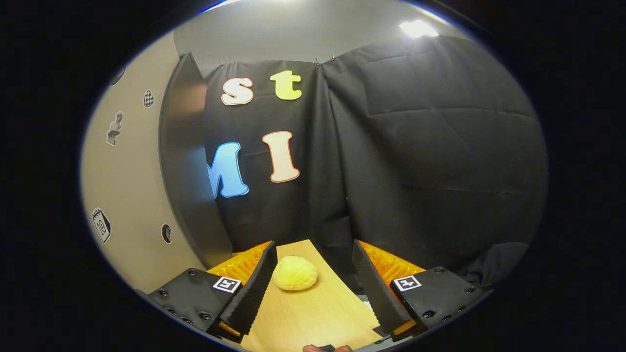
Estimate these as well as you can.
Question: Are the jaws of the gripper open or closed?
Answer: The jaws of the gripper are open.

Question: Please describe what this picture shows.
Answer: A fisheye view shows two gripper jaws in front of a fuzzy yellow object on a light wooden surface, with black fabric and colourful letters in the background.

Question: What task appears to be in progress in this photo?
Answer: The gripper appears to be approaching a yellow, rounded object, possibly to pick it up.

Question: The spot at pixel 299,137: how much farther than the black cloth wall near 430,160?
Answer: 36.6 centimeters

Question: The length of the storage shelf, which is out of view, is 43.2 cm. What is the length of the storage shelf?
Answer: The storage shelf is 43.2 cm long.

